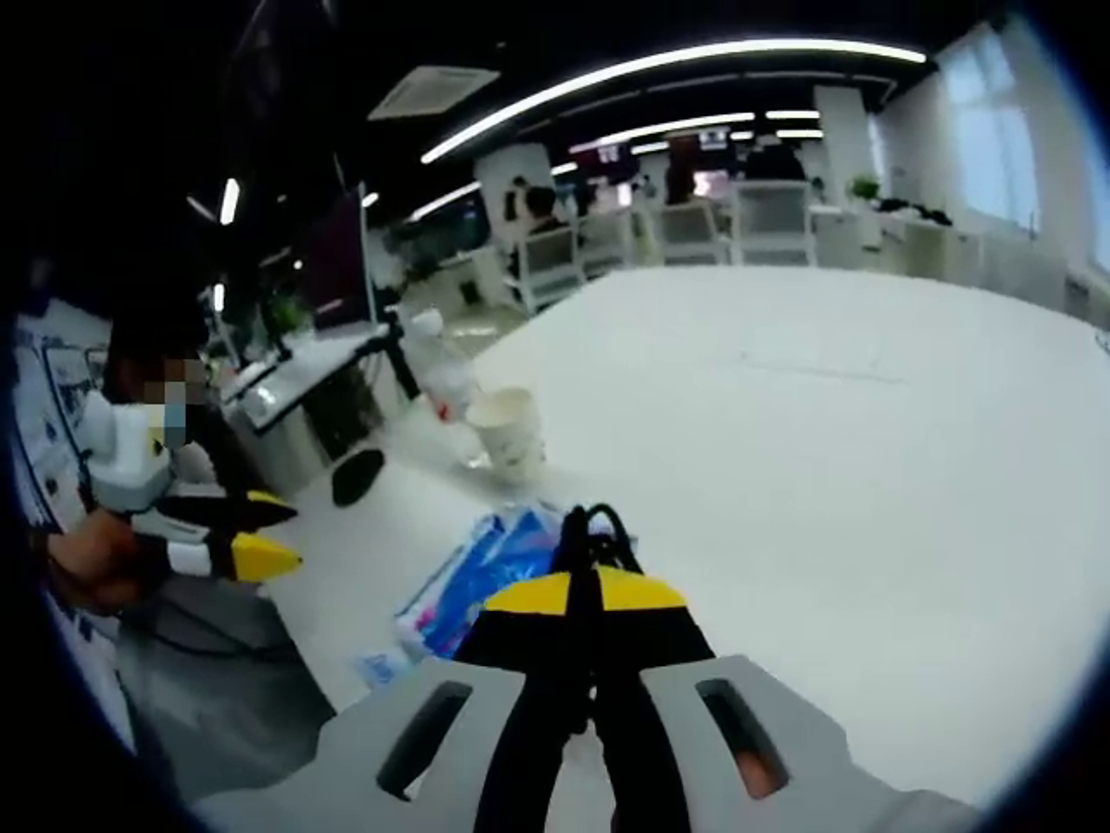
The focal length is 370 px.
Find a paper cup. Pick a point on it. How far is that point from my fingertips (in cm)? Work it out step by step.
Where the fingertips would meet: pixel (603, 557), depth ≈ 12.8 cm
Paper cup: pixel (503, 417), depth ≈ 34.9 cm
Ahead = object depth − fingertip depth = 34.9 − 12.8 = 22.1 cm
Right of the fingertips ≈ -7.7 cm
Down from the fingertips ≈ -4.5 cm
Total distance = √(ahead² + right² + down²) = √(22.1² + (-7.7)² + (-4.5)²) = 23.8 cm
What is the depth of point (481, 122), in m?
3.147
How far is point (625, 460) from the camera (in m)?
0.363
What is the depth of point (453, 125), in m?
3.181
